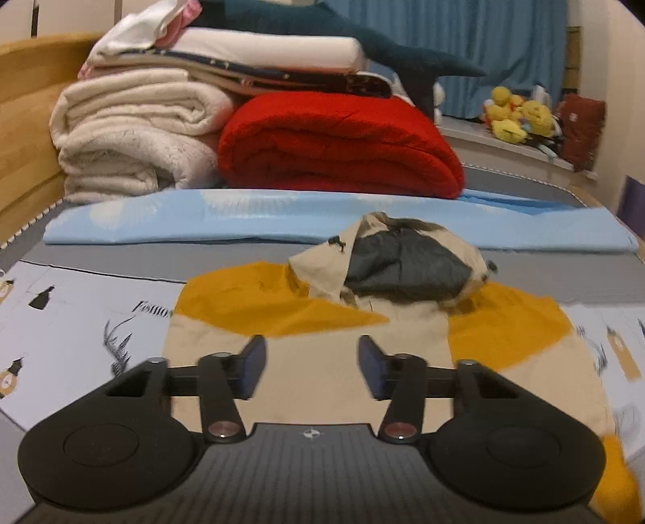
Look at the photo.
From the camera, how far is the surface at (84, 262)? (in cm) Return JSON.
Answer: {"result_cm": 48.0}
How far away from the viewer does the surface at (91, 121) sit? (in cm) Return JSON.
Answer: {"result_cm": 58.4}
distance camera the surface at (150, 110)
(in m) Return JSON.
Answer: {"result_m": 0.578}
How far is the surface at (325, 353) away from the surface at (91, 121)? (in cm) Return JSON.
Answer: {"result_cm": 86.1}
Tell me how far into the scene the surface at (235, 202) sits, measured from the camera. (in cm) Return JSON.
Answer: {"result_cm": 58.3}
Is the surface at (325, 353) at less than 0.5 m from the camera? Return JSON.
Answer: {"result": true}
